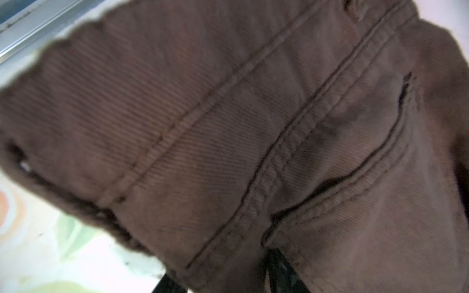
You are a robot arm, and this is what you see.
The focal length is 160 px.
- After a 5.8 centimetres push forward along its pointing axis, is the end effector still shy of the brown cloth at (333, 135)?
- no
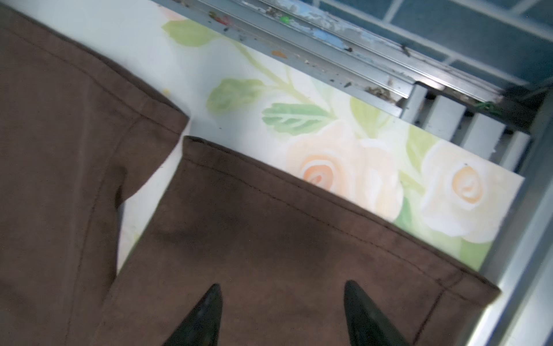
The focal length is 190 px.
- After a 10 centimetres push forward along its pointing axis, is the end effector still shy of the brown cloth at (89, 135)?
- no
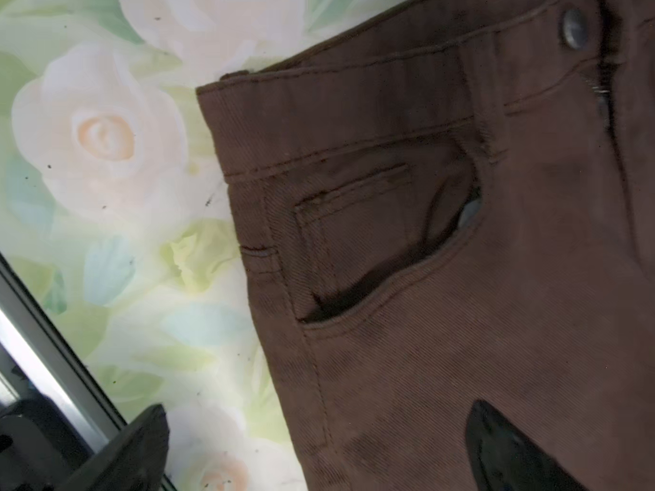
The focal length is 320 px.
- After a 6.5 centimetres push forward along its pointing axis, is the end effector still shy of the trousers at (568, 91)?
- yes
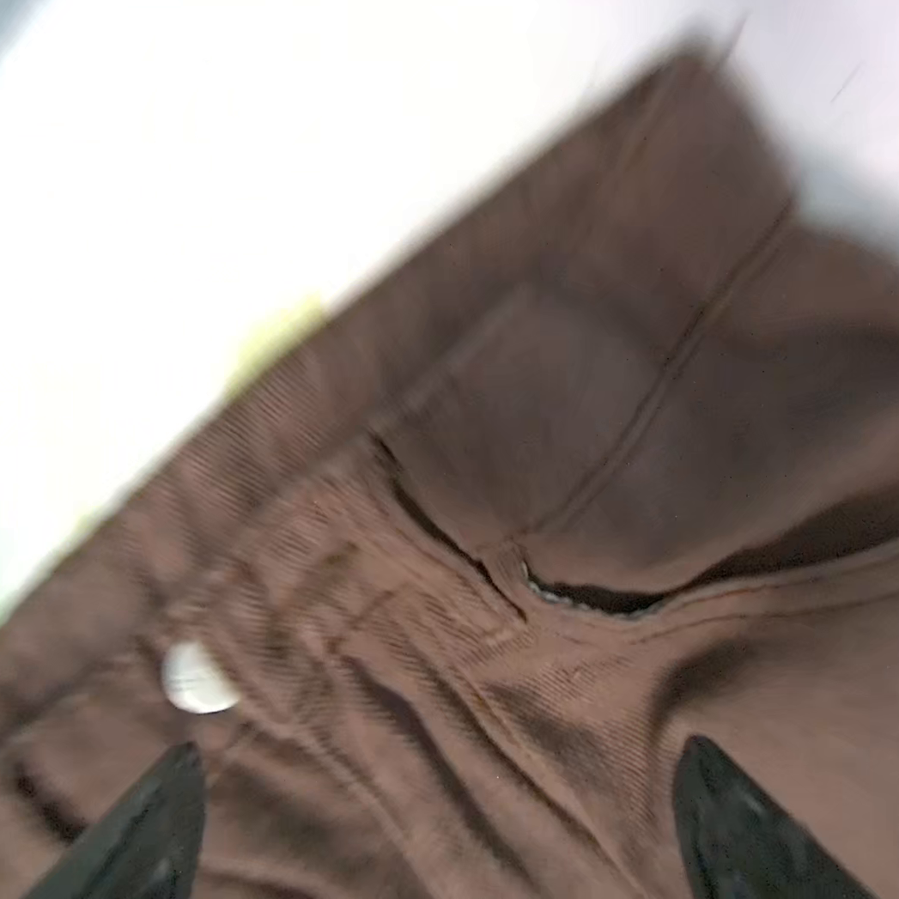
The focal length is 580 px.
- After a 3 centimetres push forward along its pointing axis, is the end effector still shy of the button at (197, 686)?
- yes
